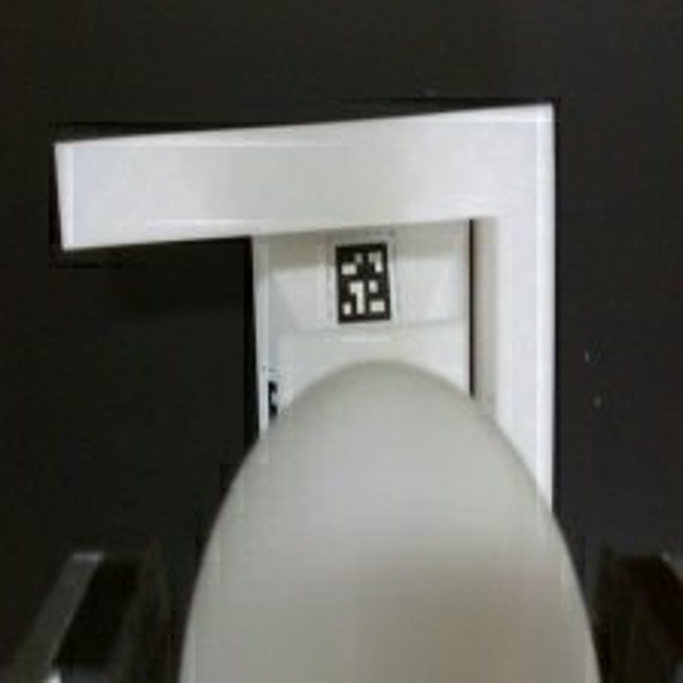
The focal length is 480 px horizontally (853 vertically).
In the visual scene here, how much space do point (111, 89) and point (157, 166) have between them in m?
0.046

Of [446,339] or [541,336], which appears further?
[541,336]

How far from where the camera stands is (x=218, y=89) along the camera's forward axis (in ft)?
0.630

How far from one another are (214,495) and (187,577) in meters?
0.024

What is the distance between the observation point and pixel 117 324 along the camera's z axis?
0.199m

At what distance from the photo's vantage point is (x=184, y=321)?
199 millimetres

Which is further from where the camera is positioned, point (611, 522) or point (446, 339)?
point (611, 522)

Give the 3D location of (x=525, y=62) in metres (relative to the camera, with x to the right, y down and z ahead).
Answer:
(0.071, -0.061, 0.192)

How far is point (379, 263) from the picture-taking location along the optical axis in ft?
0.604

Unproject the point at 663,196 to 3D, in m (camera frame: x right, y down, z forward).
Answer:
(0.129, -0.032, 0.196)

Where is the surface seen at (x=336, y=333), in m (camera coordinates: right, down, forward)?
(-0.003, 0.000, 0.139)

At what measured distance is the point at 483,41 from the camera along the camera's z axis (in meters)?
0.191

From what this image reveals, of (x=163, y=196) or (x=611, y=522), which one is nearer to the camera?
(x=163, y=196)

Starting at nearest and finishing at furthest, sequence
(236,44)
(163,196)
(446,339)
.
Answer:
(446,339), (163,196), (236,44)

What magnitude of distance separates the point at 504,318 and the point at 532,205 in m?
0.024

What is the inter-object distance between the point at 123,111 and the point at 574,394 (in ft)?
0.643

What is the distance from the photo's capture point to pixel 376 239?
0.186 meters

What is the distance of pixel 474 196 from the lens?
16.8cm

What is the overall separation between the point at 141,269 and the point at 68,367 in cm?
3.9

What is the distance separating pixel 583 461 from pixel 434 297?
0.080 metres

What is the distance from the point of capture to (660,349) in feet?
0.662

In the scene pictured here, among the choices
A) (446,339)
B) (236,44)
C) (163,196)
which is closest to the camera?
(446,339)

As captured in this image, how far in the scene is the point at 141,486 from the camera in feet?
0.672
